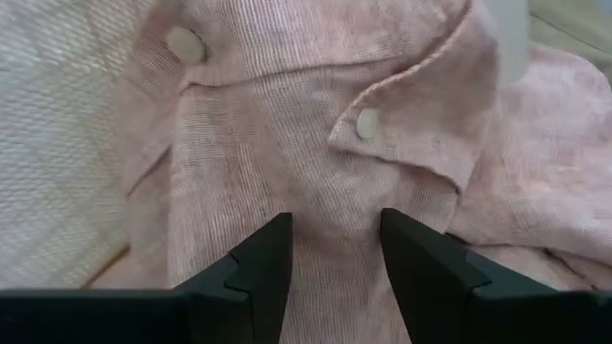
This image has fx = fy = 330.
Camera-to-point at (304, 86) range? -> The camera is 10.2 centimeters from the point at (304, 86).
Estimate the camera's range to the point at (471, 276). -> That's 6.2 centimeters.
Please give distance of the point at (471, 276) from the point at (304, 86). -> Straight line: 6.9 centimeters.
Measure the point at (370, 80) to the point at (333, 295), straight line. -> roughly 7.5 centimeters
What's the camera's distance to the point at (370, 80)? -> Somewhere near 10.8 centimeters.
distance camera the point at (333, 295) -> Estimated at 11.4 centimeters.
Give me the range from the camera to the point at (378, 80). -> 10.9 centimeters from the camera.
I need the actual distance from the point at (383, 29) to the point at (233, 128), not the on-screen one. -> 5.9 centimeters or so.
